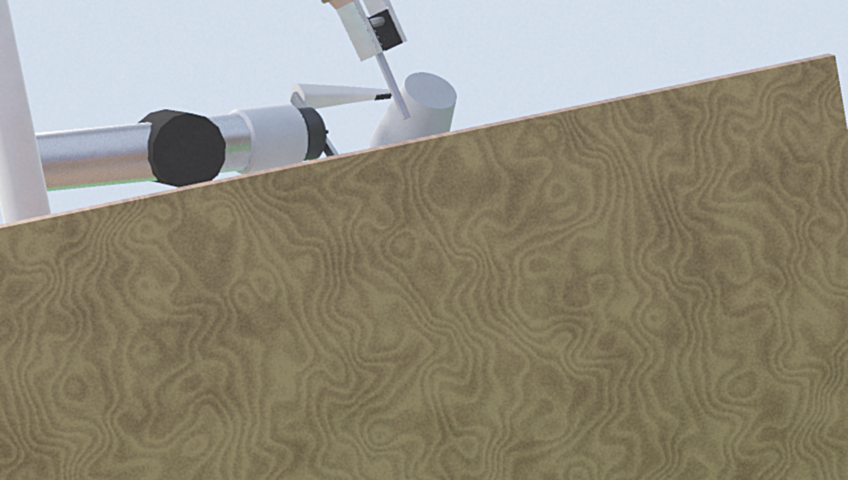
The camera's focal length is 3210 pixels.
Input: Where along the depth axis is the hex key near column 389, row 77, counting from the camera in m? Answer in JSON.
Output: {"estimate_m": 2.63}
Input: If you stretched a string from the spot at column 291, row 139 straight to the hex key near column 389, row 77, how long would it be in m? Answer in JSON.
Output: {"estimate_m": 0.68}
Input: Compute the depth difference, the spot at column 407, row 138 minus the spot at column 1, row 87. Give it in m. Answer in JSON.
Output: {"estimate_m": 0.54}
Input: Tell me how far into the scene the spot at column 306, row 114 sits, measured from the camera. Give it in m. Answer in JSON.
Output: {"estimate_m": 3.32}
